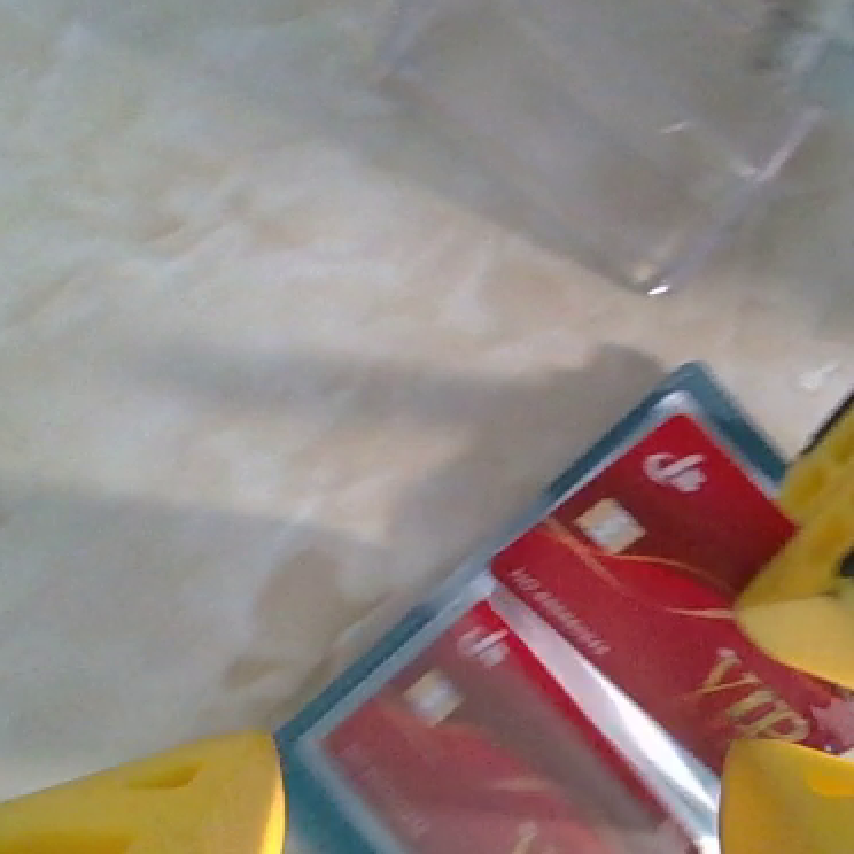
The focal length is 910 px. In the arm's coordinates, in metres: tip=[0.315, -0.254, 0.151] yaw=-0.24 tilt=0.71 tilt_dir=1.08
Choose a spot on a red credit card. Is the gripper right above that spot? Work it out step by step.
Red credit card: at (517, 806)
Where the gripper would land: (388, 714)
Offset right in the picture ≈ 0.032 m
Offset up in the picture ≈ -0.022 m
Picture right, in the arm's axes = (cos(yaw), sin(yaw)) = (cos(-0.24), sin(-0.24)) = (0.971, -0.238)
Picture up, in the arm's axes = (-sin(yaw), cos(yaw)) = (0.238, 0.971)
Move = offset right × picture right + offset up × picture up = 0.032 × (0.971, -0.238) + (-0.022) × (0.238, 0.971) = (0.026, -0.029) m
Target = tip + move = (0.315, -0.254) + (0.026, -0.029) = (0.341, -0.283) m
Distance to move = √(0.026² + (-0.029)²) = 0.039 m
Lined up (within 0.02 m)? 0.039 ≥ 0.02, so no
